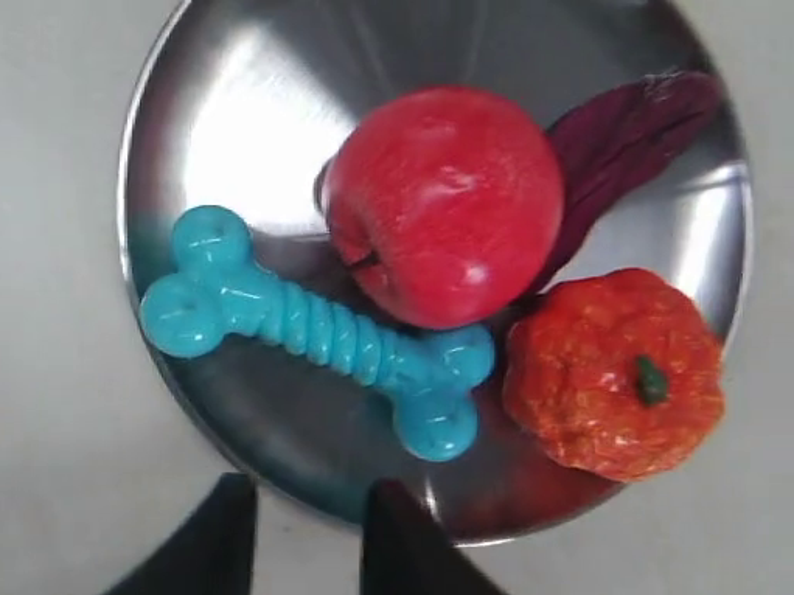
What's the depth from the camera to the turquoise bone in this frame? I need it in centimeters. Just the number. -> 28.6
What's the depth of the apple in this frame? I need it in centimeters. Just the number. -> 24.3
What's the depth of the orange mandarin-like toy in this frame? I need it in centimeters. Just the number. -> 28.5
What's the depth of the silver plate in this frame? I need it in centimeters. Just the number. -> 30.3
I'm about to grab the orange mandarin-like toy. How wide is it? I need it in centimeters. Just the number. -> 8.0
